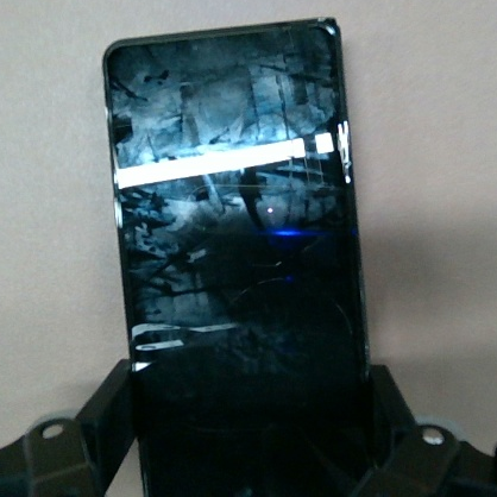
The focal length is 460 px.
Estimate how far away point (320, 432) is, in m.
0.144
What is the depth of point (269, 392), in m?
0.145
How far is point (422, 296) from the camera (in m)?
0.158
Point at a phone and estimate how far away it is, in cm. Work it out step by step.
Pixel: (228, 123)
Opposite edges: (122, 272), (358, 250)
Apparent size = √((358 − 122)² + (272 − 250)²) = 237 px
True size ≈ 7.4 cm
Depth = focal length × true size ÷ apparent size = 460 × 7.4 ÷ 237 = 14.4 cm
